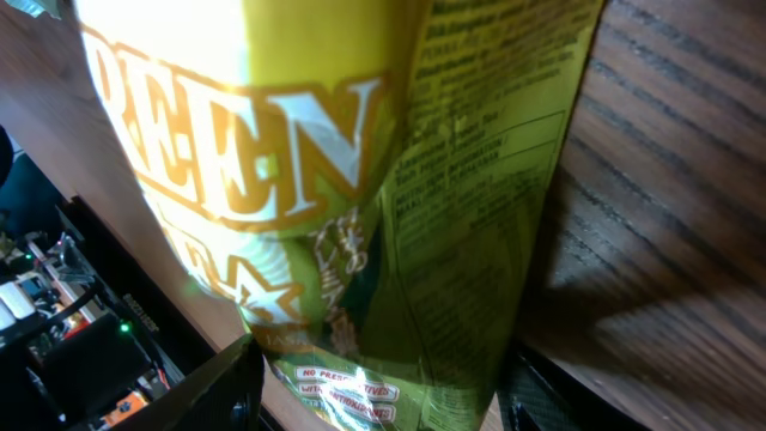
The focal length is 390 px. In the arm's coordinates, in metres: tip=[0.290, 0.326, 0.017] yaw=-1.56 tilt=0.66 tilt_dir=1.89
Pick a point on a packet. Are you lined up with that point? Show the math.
Packet: at (339, 126)
Where the gripper would land if lowered straight down: (378, 356)
Error right in the picture ≈ 0.006 m (measured in the arm's xy plane; from this camera angle, the point appears left of the landing spot)
Error up in the picture ≈ 0.066 m
Picture right, in the arm's axes = (cos(yaw), sin(yaw)) = (cos(-1.56), sin(-1.56)) = (0.011, -1.000)
Picture up, in the arm's axes = (-sin(yaw), cos(yaw)) = (1.000, 0.011)
Move = error right × picture right + error up × picture up = 0.006 × (0.011, -1.000) + 0.066 × (1.000, 0.011) = (0.066, -0.005) m
Target = tip + move = (0.290, 0.326) + (0.066, -0.005) = (0.356, 0.321) m
Length of the move = √(0.066² + (-0.005)²) = 0.066 m
Lined up (within 0.02 m)? 0.066 ≥ 0.02, so no
